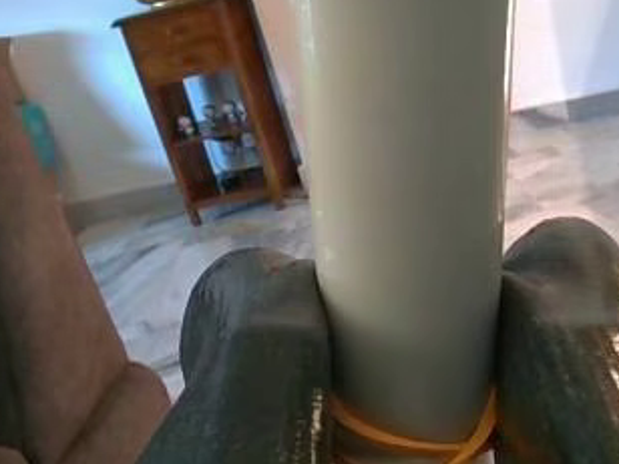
Operator: Distance, the handle at (406,181) to the spot at pixel (477,378)? (Unit: inches) A rough figure will do. Return JSON.
Robot: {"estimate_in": 1}
Operator: Judging by depth only, is the spot at pixel (77,448) nearer to the viewer than the handle at (406,181)? Return JSON.
Robot: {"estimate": false}
Operator: Give the depth of the spot at pixel (21,336) relative to the camera. (Unit: inches) A rough figure will do. Return JSON.
Robot: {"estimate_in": 33}
Operator: Taking 2in as the threshold, is the spot at pixel (451,286) beyond it from the camera? Return JSON.
Robot: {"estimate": true}
